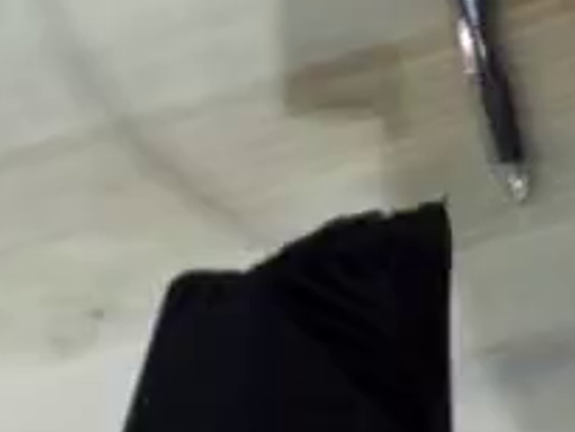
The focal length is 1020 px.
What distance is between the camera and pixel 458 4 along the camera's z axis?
0.379 m

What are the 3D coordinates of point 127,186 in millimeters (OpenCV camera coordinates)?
(-62, -12, 422)

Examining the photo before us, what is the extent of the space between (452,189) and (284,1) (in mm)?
100

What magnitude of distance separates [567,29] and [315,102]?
4.06 inches

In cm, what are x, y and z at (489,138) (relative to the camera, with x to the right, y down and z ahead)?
(8.1, -3.1, 40.1)

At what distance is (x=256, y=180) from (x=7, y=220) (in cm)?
10.0

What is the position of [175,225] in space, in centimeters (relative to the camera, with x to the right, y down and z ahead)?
(-4.4, 0.4, 42.6)

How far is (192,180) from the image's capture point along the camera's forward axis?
0.418 meters

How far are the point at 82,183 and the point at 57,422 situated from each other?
10.8 cm

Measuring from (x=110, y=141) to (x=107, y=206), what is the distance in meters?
0.027

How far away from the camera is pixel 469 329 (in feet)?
1.410

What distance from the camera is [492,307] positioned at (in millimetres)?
425

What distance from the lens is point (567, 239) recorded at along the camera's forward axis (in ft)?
1.353

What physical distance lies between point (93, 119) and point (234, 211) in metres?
0.065

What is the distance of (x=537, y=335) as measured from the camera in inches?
16.85

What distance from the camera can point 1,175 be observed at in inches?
16.71

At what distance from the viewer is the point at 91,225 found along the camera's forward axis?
0.429 meters

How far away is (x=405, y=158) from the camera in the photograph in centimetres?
40.7
